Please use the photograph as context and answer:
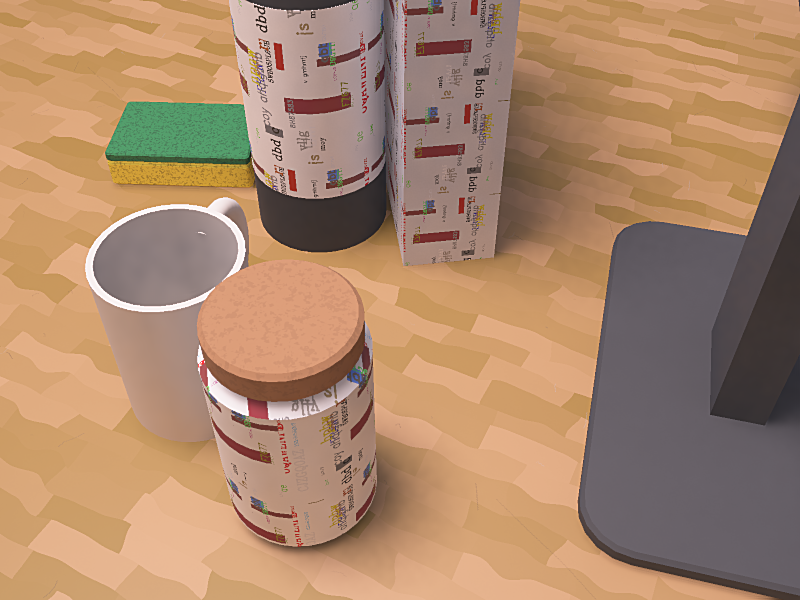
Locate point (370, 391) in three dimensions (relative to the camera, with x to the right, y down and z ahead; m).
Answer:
(-0.011, 0.035, 0.346)

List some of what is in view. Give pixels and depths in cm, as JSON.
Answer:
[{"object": "mug", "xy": [164, 275], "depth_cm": 43.2}, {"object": "sponge", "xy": [181, 145], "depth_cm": 54.8}]

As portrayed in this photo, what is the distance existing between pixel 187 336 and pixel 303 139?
136 millimetres

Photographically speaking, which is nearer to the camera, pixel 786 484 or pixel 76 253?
pixel 786 484

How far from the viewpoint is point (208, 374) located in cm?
32.8

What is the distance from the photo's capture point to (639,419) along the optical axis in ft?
1.388

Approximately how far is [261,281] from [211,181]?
23.5 centimetres

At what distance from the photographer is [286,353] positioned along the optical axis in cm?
31.3

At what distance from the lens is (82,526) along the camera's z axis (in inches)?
15.55

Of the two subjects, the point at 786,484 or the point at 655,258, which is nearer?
the point at 786,484

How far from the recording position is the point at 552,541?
1.279 feet

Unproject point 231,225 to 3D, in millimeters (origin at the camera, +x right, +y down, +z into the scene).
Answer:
(-75, -33, 398)

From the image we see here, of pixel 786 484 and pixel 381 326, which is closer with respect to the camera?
pixel 786 484

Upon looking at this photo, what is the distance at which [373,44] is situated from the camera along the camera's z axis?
0.443 meters

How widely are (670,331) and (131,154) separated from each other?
32.8 cm

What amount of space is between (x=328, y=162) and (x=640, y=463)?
217 millimetres

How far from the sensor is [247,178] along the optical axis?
0.551 metres

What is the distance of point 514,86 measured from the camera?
0.638 meters
